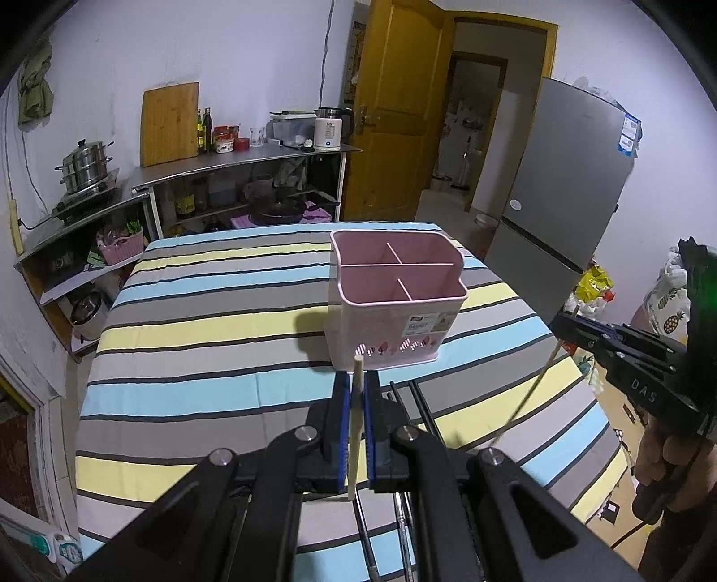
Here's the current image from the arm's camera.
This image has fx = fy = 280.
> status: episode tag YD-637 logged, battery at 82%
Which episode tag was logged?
The logged episode tag is YD-637.
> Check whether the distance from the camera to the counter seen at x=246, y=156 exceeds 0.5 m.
Yes.
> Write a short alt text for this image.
A wrist-camera view of a kitchen with a striped table, a tall grey fridge and an open wooden door.
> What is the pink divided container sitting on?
The striped tablecloth
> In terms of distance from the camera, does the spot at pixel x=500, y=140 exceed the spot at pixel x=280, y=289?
Yes.
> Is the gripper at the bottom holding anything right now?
Yes, it has a light-coloured wooden stick upright between its jaws.
